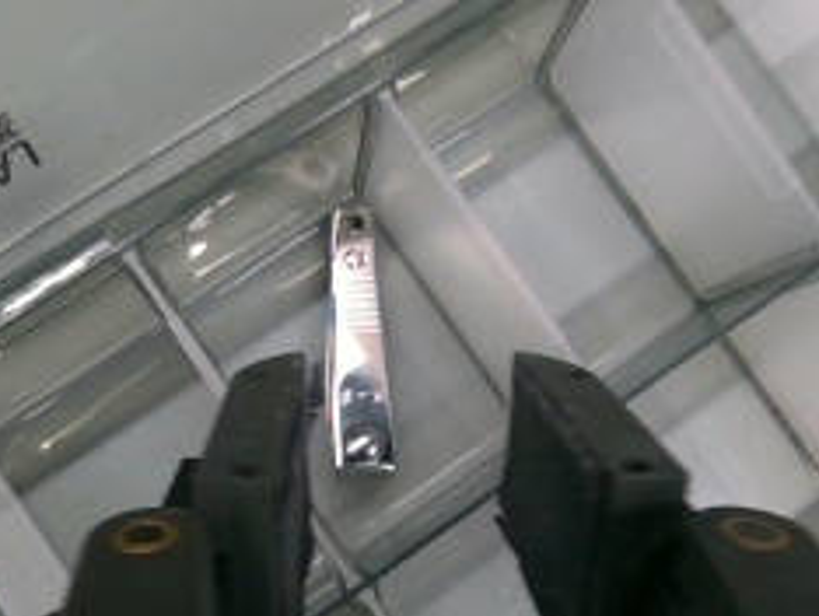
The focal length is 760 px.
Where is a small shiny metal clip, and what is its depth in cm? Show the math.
Location: (358, 393)
Edge pixels: (339, 211), (365, 469)
Size in the image = √((365 − 339)² + (469 − 211)²) = 259 px
Actual size ≈ 5.5 cm
Depth = focal length × actual size / size in the image = 760 × 5.5 / 259 = 16.1 cm
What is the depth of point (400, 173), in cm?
13.4
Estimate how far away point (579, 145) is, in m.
0.17
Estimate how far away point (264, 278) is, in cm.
15.9
